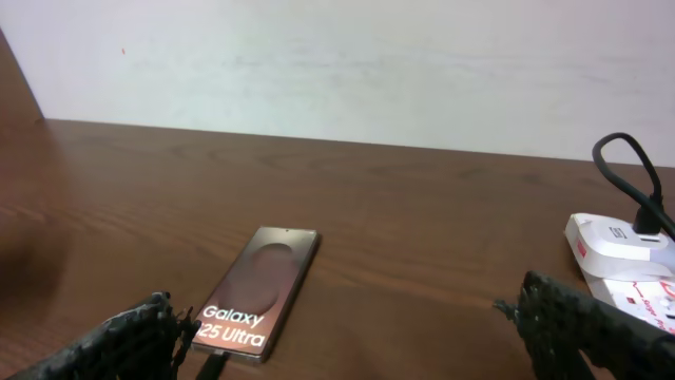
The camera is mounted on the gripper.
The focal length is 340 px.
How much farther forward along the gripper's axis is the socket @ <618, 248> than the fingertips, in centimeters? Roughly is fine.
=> For the fingertips to be even with the socket @ <618, 248>, the arm must advance 16 cm.
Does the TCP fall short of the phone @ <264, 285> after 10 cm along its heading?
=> Yes.
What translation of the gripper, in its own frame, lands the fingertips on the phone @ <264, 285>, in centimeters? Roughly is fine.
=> Measured from the fingertips in the gripper's frame, the phone @ <264, 285> lies 7 cm left, 14 cm down and 18 cm forward.
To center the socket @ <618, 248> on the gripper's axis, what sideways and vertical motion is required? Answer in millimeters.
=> The alignment correction needed for the socket @ <618, 248> in the tool frame is 231 mm right and 89 mm down.
